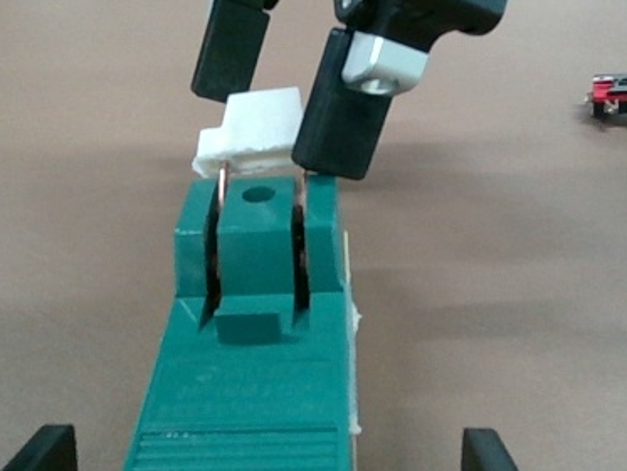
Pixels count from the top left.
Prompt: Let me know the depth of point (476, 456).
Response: Approximately 13.7 centimetres

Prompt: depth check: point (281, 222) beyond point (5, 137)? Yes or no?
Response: No

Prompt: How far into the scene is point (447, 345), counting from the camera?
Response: Approximately 19.3 centimetres

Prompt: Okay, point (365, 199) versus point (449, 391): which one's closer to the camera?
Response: Point (449, 391)

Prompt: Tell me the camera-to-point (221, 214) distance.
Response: Approximately 15.9 centimetres

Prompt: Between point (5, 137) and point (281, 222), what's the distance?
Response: Approximately 22.2 centimetres

